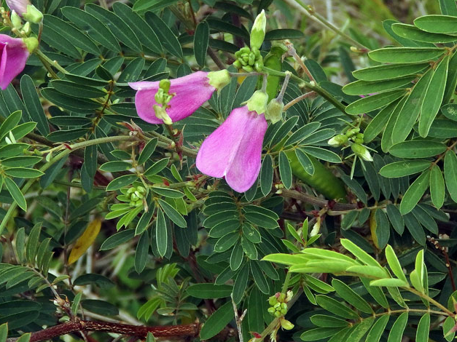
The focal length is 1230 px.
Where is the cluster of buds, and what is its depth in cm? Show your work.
Position in the image: (254, 46)
Edges: (246, 70), (264, 12)
Apparent size = sqrt((264 - 246)**2 + (70 - 12)**2) = 61 px
Actual size ~ 2.0 cm
Depth = focal length * actual size / apparent size = 1230 * 2.0 / 61 = 40.3 cm
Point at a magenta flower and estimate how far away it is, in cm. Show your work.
Position in the image: (237, 145)
Edges: (220, 177), (261, 92)
Apparent size = sqrt((261 - 220)**2 + (177 - 92)**2) = 94 px
Actual size ~ 3.1 cm
Depth = focal length * actual size / apparent size = 1230 * 3.1 / 94 = 40.6 cm
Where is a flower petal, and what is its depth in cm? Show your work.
Position in the image: (248, 155)
Edges: (237, 191), (260, 114)
Apparent size = sqrt((260 - 237)**2 + (191 - 114)**2) = 80 px
Actual size ~ 2.7 cm
Depth = focal length * actual size / apparent size = 1230 * 2.7 / 80 = 41.5 cm
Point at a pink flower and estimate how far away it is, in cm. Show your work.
Position in the image: (176, 95)
Edges: (136, 108), (229, 78)
Apparent size = sqrt((229 - 136)**2 + (108 - 78)**2) = 98 px
Actual size ~ 3.2 cm
Depth = focal length * actual size / apparent size = 1230 * 3.2 / 98 = 40.2 cm
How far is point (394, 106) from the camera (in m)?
0.412
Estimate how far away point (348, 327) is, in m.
0.429
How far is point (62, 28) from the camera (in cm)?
44.8
